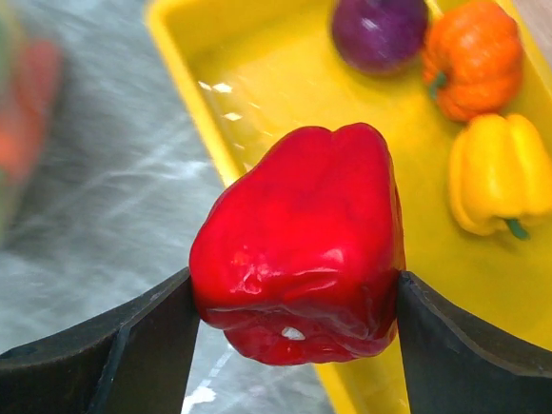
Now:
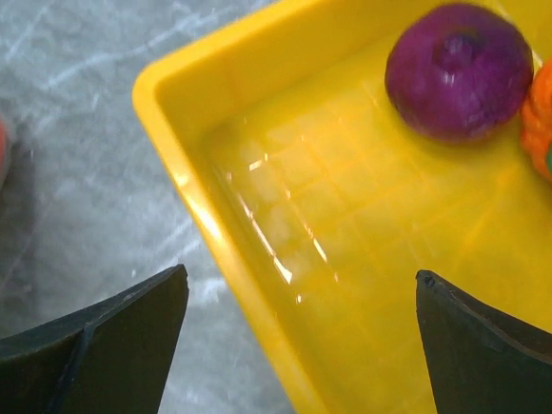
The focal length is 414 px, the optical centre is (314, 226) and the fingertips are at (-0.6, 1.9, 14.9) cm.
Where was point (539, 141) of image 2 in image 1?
[430, 76]
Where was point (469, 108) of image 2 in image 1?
[382, 47]
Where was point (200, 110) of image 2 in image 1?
[193, 35]
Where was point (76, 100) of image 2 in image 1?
[98, 22]
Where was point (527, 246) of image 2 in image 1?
[422, 153]
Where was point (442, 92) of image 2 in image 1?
[363, 34]
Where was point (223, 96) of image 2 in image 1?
[210, 26]
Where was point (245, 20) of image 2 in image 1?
out of view
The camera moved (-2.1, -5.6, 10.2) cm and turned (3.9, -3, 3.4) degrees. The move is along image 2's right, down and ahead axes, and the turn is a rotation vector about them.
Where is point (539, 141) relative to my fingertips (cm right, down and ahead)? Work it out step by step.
In image 1: (430, 76)
Lens distortion: small
Corrected for the turn = (430, 76) rotated by (-3.9, 3, -3.4) degrees = (443, 98)
Parallax in x = 443 - 539 = -96 px
Pixels from centre = 443 - 314 = 129 px
Depth = (focal length × move right - pixels from centre × move ahead) / parallax = (414 × (-2.1) - 129 × 10.2) / (-96) = (-869.4 - 1315.8) / (-96) = -2185.2 / (-96) = 22.8 cm
Right of the camera = (x - centre x) × depth / focal length = (539 - 314) × 22.8 / 414 = 12.4 cm
Down from the camera = (y - centre y) × depth / focal length = (141 - 226) × 22.8 / 414 = -4.7 cm
From the fingertips = (right, down, depth) - fingertips = (12.4, -4.7, 22.8) - (-0.6, 1.9, 14.9) = (13.0, -6.6, 7.9) cm
Would the fingertips close on that exact spot? no
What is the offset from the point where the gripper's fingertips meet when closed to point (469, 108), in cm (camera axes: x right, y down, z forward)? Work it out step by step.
In image 1: (382, 47)
Lens distortion: small
Corrected for the turn = (382, 47) rotated by (-3.9, 3, -3.4) degrees = (393, 74)
Parallax in x = 393 - 469 = -76 px
Pixels from centre = 393 - 314 = 79 px
Depth = (focal length × move right - pixels from centre × move ahead) / parallax = (414 × (-2.1) - 79 × 10.2) / (-76) = (-869.4 - 805.8) / (-76) = -1675.2 / (-76) = 22.0 cm
Right of the camera = (x - centre x) × depth / focal length = (469 - 314) × 22.0 / 414 = 8.2 cm
Down from the camera = (y - centre y) × depth / focal length = (108 - 226) × 22.0 / 414 = -6.3 cm
From the fingertips = (right, down, depth) - fingertips = (8.2, -6.3, 22.0) - (-0.6, 1.9, 14.9) = (8.8, -8.2, 7.1) cm
Would the fingertips close on that exact spot? no
